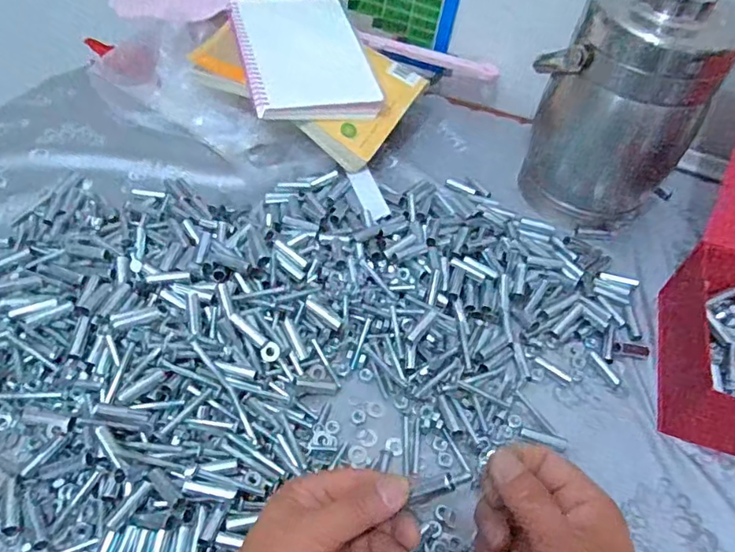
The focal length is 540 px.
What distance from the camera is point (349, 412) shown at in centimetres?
46.2

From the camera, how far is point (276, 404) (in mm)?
444

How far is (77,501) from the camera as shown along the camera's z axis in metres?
0.378

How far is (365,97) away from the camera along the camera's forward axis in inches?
25.59

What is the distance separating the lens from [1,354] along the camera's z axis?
445 millimetres

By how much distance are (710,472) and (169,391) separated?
0.467 m

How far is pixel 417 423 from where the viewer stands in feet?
1.496

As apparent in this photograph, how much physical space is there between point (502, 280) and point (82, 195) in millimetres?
468

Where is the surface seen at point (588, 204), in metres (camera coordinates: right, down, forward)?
(0.259, -0.080, 0.646)

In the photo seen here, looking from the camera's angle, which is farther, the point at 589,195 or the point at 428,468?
the point at 589,195

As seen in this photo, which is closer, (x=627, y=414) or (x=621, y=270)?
(x=627, y=414)

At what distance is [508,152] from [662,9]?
0.794 feet

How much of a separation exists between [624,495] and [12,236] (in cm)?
63.4

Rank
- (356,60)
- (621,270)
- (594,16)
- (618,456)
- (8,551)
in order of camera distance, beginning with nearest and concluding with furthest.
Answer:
(8,551), (618,456), (594,16), (621,270), (356,60)

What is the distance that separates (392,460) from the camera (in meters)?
0.435

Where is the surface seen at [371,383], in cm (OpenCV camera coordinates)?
(0.3, 10.0, 48.2)

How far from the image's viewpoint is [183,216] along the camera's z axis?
1.922ft

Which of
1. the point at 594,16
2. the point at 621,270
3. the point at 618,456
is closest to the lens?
the point at 618,456

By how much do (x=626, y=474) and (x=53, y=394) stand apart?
488 mm

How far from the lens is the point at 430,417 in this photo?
1.500ft

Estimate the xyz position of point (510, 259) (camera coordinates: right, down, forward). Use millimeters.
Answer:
(150, -14, 575)

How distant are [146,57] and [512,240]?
50.2 centimetres
